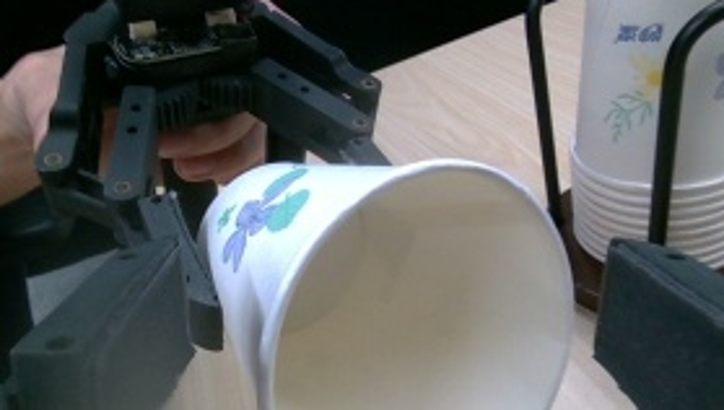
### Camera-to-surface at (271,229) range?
around 106 millimetres

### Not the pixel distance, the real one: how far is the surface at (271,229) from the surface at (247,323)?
around 18 millimetres

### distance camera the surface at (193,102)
around 194 millimetres

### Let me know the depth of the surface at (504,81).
around 458 millimetres

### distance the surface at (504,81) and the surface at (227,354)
around 307 millimetres

